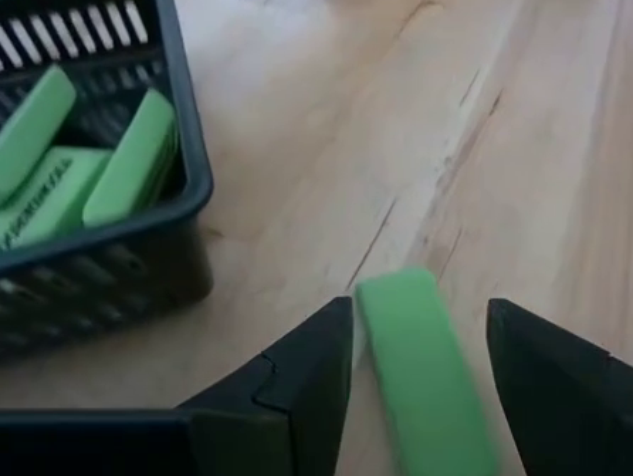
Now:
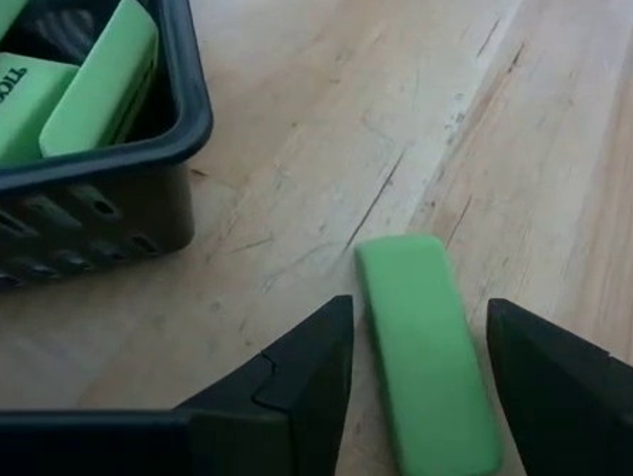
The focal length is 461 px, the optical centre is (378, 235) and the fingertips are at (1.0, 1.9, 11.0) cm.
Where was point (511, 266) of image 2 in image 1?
[502, 289]
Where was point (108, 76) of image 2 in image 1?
[137, 156]
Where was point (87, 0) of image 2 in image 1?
[121, 96]
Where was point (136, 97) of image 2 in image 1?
[161, 172]
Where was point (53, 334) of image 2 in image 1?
[95, 381]
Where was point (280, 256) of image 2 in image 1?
[290, 298]
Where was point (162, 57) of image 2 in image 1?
[178, 136]
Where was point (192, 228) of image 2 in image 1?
[210, 279]
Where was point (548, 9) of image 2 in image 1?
[523, 58]
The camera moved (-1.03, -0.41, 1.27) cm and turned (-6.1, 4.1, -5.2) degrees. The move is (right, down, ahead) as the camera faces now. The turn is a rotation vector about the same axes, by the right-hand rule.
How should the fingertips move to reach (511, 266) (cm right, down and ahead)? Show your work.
Match in image 1: (502, 289)
Lens distortion: small
Without the rotation = (502, 289) rotated by (6.1, -4.1, 5.2) degrees = (463, 249)
Shift in x = 463 - 511 = -48 px
Pixels from centre = 463 - 378 = 85 px
Depth = (focal length × move right - pixels from centre × move ahead) / shift = (461 × (-1.03) - 85 × 1.27) / (-48) = (-474.83 - 107.95) / (-48) = -582.78 / (-48) = 12.1 cm
Right of the camera = (x - centre x) × depth / focal length = (511 - 378) × 12.1 / 461 = 3.5 cm
Down from the camera = (y - centre y) × depth / focal length = (266 - 235) × 12.1 / 461 = 0.8 cm
From the fingertips = (right, down, depth) - fingertips = (3.5, 0.8, 12.1) - (1.0, 1.9, 11.0) = (2.5, -1.1, 1.1) cm
Between the fingers? maybe
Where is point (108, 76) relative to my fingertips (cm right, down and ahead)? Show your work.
Match in image 1: (137, 156)
Lens distortion: small, but the parallax is too slight for a reliable depth
Depth by eye ≈ 10.9 cm
Right of the camera = (x - centre x) × depth / focal length = (108 - 378) × 10.9 / 461 = -6.4 cm
Down from the camera = (y - centre y) × depth / focal length = (76 - 235) × 10.9 / 461 = -3.8 cm
From the fingertips = (right, down, depth) - fingertips = (-6.4, -3.8, 10.9) - (1.0, 1.9, 11.0) = (-7.4, -5.7, -0.1) cm
Between the fingers? no
